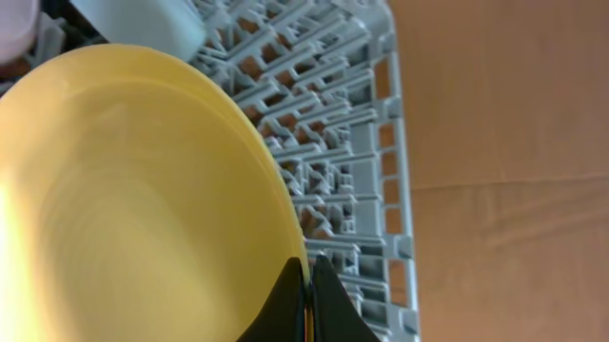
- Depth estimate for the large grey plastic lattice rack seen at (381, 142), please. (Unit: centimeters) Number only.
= 42.3
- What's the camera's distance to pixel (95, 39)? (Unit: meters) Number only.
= 0.246
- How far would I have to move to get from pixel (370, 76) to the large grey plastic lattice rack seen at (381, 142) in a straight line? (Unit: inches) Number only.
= 3.8
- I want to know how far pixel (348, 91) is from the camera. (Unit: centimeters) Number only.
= 44.3
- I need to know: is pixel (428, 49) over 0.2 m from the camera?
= yes
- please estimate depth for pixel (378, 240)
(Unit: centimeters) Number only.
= 44.4
